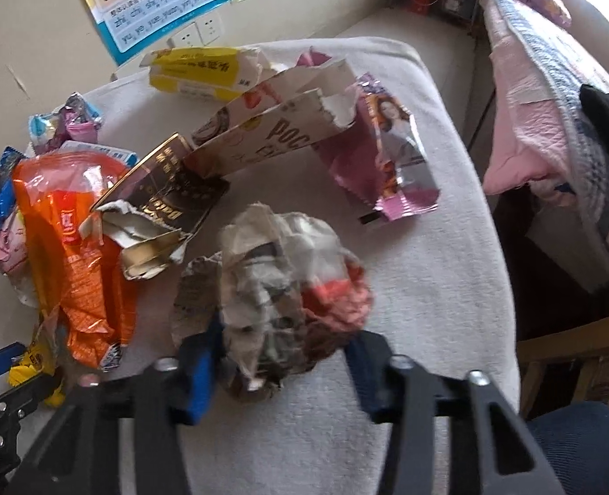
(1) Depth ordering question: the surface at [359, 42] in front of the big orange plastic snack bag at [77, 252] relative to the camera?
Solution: no
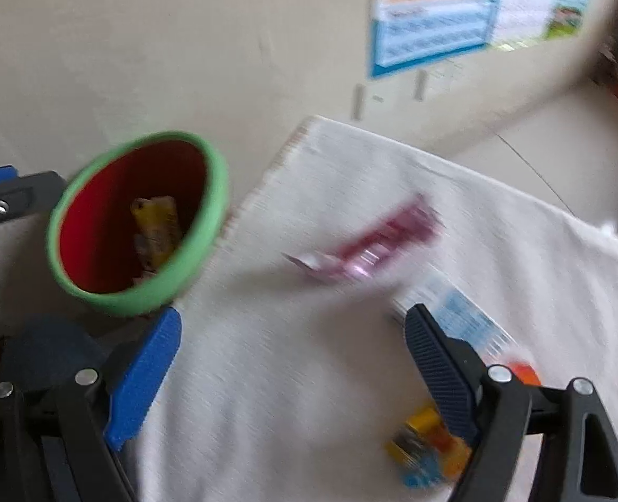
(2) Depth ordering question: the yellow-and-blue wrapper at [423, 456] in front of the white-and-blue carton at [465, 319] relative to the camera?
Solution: yes
